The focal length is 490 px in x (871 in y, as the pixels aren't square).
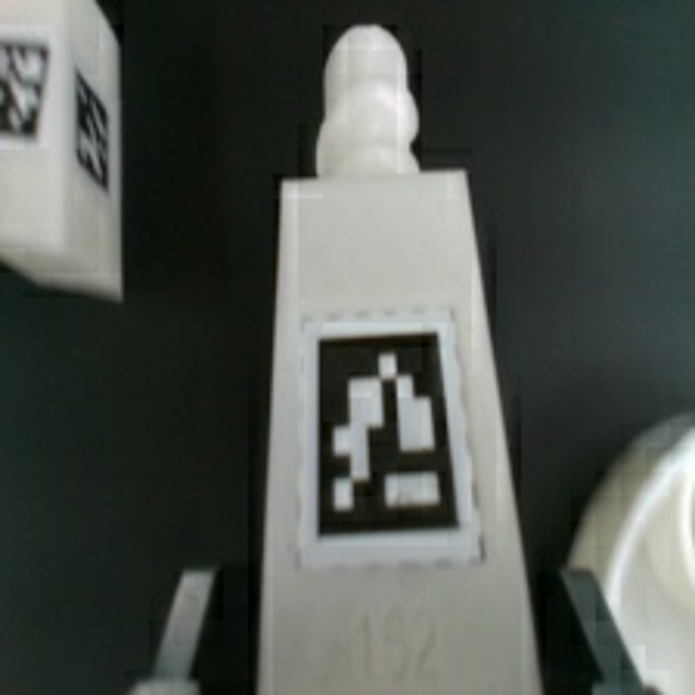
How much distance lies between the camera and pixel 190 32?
0.19 m

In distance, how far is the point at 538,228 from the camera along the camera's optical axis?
0.579ft

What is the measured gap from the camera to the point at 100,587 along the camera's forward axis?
18.1cm

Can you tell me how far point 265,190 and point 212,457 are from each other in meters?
0.06

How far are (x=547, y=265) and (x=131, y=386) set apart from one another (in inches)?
6.08

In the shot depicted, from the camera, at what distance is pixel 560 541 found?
170 millimetres

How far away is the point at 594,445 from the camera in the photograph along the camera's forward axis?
0.17 metres

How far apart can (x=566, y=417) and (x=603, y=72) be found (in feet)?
0.24

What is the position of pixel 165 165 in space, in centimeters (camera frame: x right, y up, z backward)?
(-7.1, 3.8, -18.8)

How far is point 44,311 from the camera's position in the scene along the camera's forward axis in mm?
188

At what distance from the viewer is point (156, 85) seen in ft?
0.63

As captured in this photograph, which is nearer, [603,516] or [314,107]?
[603,516]

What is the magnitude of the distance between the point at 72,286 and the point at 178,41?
6.6 centimetres

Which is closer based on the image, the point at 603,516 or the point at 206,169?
the point at 603,516

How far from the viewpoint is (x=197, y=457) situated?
0.593 feet

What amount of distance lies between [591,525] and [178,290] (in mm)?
153

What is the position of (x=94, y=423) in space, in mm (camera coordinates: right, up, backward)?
(-97, -17, -184)

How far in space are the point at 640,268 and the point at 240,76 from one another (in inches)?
5.96

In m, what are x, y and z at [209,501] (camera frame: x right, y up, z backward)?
(-0.052, -0.033, -0.180)

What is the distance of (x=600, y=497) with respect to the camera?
166 millimetres
